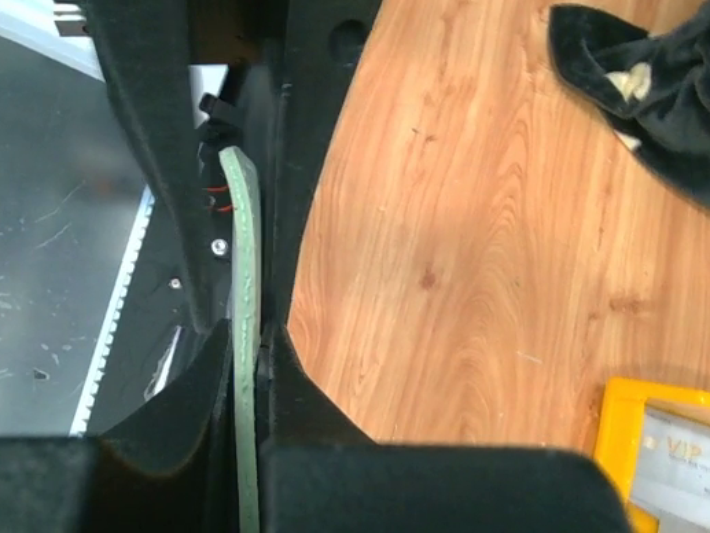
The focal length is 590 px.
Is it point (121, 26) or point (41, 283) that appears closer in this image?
point (121, 26)

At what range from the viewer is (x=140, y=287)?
0.501 metres

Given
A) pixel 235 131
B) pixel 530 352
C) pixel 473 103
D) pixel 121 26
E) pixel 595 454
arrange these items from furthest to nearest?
pixel 473 103
pixel 530 352
pixel 595 454
pixel 235 131
pixel 121 26

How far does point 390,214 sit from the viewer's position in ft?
1.748

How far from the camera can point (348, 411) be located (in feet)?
1.633

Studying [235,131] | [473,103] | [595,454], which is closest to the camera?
[235,131]

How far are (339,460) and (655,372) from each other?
0.554m

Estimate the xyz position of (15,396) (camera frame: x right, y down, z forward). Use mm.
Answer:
(-292, 112, 476)

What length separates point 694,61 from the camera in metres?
0.497

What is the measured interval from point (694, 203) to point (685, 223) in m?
0.020

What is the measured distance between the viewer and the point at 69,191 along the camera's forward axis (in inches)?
20.24

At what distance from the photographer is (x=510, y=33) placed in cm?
57.5

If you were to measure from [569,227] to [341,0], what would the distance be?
1.543 ft

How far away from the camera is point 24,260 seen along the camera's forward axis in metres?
0.498

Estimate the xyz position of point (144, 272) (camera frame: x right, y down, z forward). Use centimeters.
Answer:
(-18.6, 0.5, 50.3)

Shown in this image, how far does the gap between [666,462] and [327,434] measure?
1.662 ft

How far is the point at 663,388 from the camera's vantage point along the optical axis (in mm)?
462

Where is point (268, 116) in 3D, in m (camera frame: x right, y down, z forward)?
(-0.019, -0.033, 0.129)

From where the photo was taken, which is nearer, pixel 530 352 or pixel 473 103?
pixel 530 352

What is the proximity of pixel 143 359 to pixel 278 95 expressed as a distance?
41.9cm

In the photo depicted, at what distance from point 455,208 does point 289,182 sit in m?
0.417

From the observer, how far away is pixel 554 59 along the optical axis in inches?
22.31

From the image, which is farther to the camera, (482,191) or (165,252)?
(482,191)
